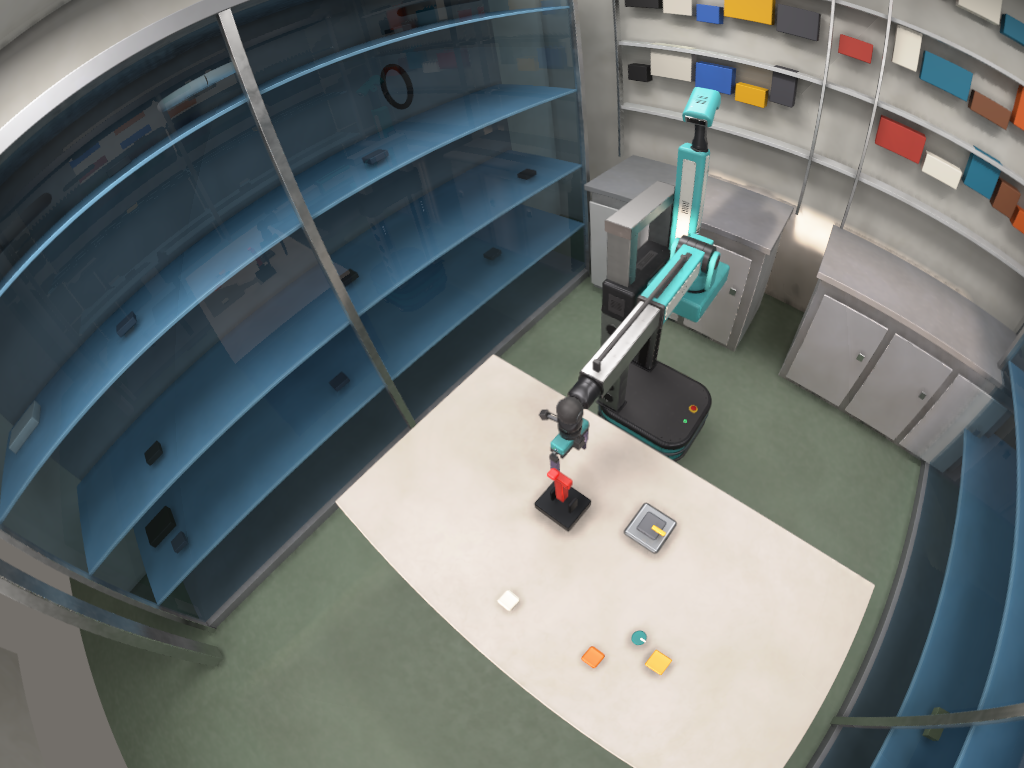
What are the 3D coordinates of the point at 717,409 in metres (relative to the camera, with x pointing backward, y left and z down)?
(-2.428, -1.261, 0.156)

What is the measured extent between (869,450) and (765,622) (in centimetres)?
187.7

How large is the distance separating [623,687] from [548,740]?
0.932 m

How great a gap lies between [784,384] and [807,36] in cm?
220.6

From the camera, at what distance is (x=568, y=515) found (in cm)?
126.9

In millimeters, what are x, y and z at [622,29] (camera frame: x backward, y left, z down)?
(-2238, -781, -2505)

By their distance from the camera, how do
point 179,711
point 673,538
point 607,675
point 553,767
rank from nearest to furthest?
point 607,675 < point 673,538 < point 553,767 < point 179,711

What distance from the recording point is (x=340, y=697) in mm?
1651

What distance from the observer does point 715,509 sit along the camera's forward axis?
1.238 m

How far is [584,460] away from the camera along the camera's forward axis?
1.424m

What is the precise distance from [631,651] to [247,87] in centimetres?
210.4

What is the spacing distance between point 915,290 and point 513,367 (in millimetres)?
2363

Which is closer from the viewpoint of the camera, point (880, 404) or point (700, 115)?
point (700, 115)

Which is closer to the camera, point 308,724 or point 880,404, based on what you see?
point 308,724

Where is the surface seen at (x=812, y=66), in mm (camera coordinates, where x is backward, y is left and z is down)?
(-1596, -1778, -1878)

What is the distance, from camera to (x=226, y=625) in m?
1.902

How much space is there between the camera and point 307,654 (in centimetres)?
180.1

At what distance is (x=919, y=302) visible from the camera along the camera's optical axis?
1.594m

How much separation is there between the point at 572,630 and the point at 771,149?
2963 millimetres

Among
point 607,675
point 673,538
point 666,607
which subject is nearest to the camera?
point 607,675

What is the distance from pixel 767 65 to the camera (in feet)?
5.608

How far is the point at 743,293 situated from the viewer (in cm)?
232.2

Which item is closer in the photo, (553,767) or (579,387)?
(579,387)
